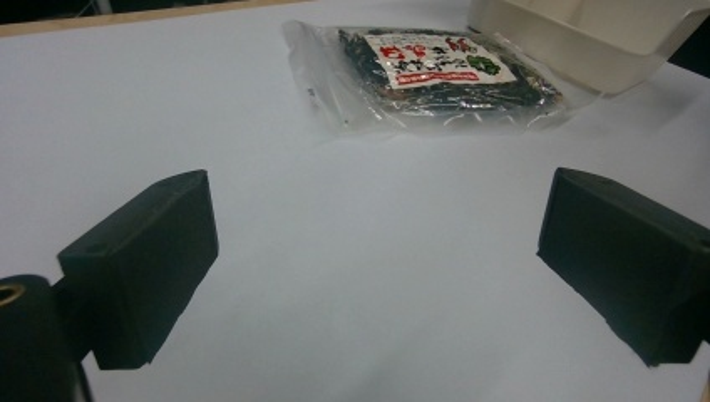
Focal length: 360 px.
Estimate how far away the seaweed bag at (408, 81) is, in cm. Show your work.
Actual size ≈ 24.8 cm
Endpoints: (296, 75), (558, 90)
Size in the image = sqrt((558 - 296)^2 + (90 - 75)^2) = 262 px
Depth = focal length * actual size / size in the image = 360 * 24.8 / 262 = 34.1 cm
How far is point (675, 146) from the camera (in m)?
0.351
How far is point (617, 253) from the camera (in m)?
0.063
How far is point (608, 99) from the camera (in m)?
0.402
